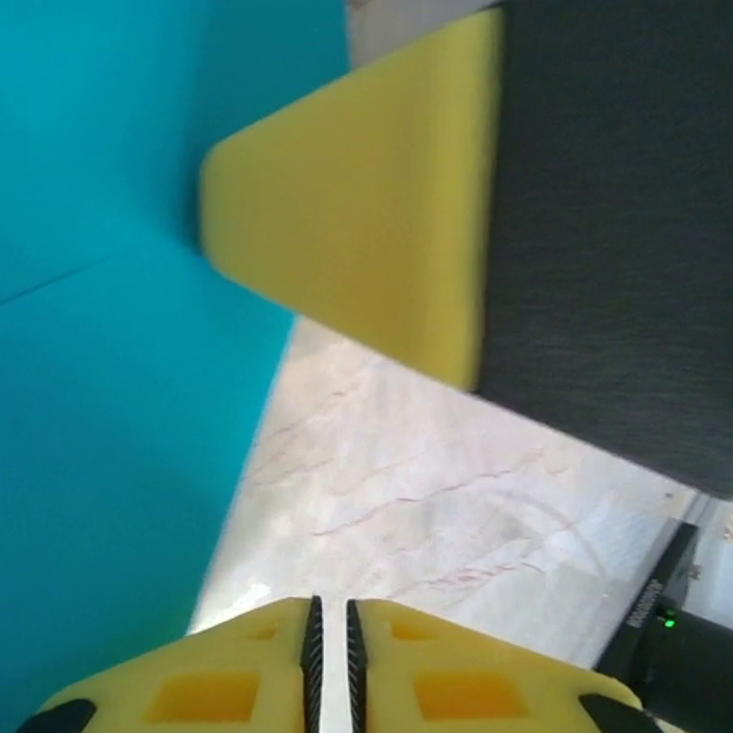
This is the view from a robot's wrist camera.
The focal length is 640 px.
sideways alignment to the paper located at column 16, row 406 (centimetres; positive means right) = -4
